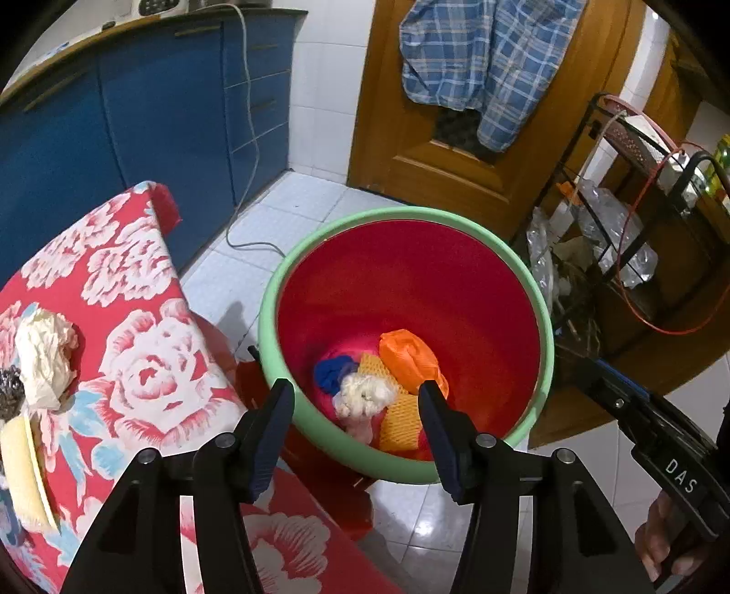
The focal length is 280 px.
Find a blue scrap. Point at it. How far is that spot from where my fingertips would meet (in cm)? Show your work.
Where the fingertips would meet: at (358, 385), depth ≈ 13.1 cm
Blue scrap: at (331, 373), depth ≈ 38.1 cm
Forward = object depth - fingertip depth = 38.1 - 13.1 = 25.0 cm
Right of the fingertips ≈ -3.7 cm
Down from the fingertips ≈ 4.9 cm
Total distance = √(forward² + right² + down²) = √(25.0² + (-3.7)² + 4.9²) = 25.7 cm
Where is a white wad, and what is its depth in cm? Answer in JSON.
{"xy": [365, 393], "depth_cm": 36.2}
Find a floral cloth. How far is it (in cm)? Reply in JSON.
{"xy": [137, 329], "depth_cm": 14.6}
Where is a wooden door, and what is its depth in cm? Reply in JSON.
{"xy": [411, 151], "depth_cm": 94.2}
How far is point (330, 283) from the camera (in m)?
0.297
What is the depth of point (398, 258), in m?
0.310
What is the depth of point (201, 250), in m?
0.868
